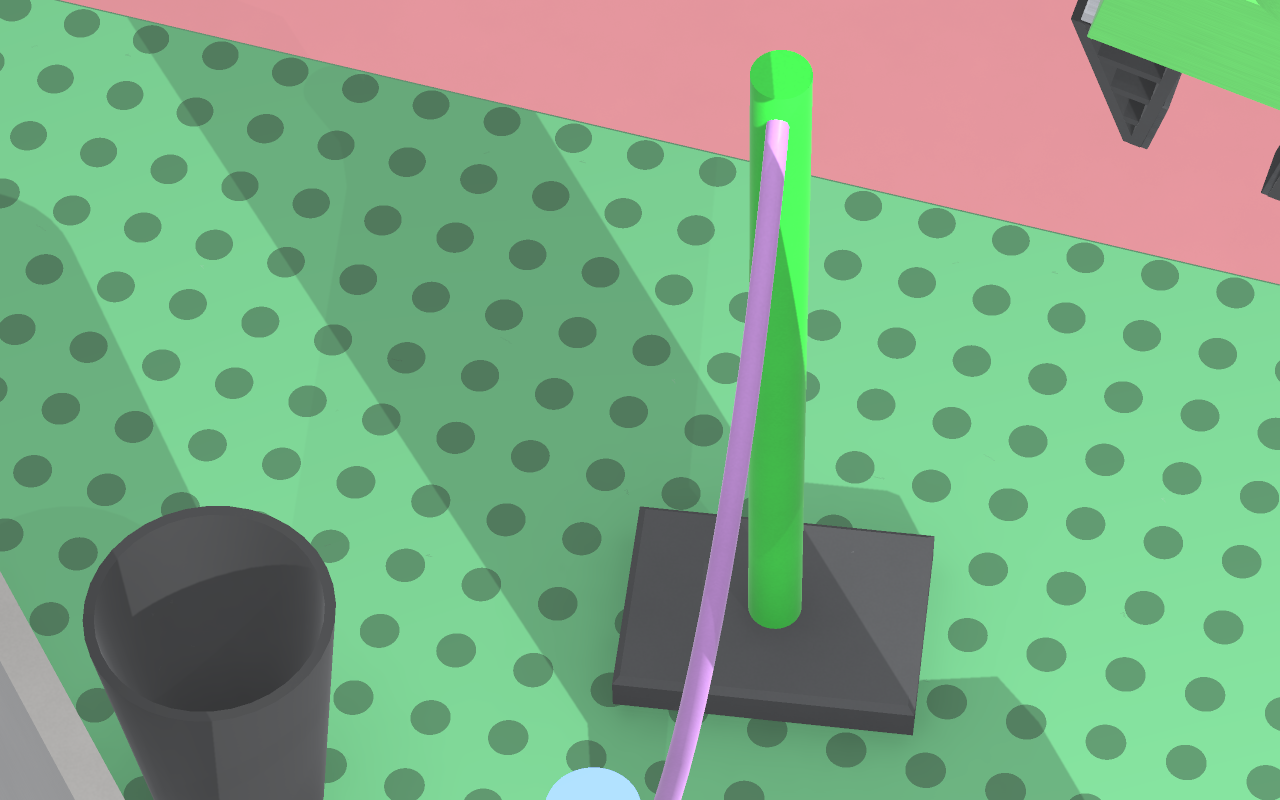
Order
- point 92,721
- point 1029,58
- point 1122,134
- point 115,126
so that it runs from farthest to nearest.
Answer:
point 1029,58 → point 115,126 → point 92,721 → point 1122,134

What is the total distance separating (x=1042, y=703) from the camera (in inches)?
53.12

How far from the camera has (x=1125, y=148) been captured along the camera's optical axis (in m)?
2.552

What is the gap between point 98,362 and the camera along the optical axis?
4.667 ft

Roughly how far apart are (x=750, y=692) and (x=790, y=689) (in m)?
0.011

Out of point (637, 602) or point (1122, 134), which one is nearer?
point (1122, 134)

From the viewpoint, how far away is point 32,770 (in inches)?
44.88

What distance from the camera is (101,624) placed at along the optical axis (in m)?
1.265

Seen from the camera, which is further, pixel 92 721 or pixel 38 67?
pixel 38 67

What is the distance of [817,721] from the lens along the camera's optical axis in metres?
1.342

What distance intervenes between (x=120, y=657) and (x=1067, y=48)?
54.60 inches

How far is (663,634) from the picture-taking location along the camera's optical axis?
53.04 inches

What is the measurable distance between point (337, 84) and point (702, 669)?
460 millimetres

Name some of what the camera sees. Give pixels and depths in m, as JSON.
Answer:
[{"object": "cup", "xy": [217, 648], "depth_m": 1.319}]

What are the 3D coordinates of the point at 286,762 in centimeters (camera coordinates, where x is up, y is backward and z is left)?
(-9.9, -127.8, 9.7)

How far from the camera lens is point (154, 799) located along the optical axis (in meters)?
1.316

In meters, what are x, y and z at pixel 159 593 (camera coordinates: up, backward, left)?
(-0.053, -1.291, 0.133)

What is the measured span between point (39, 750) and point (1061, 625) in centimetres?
36.8
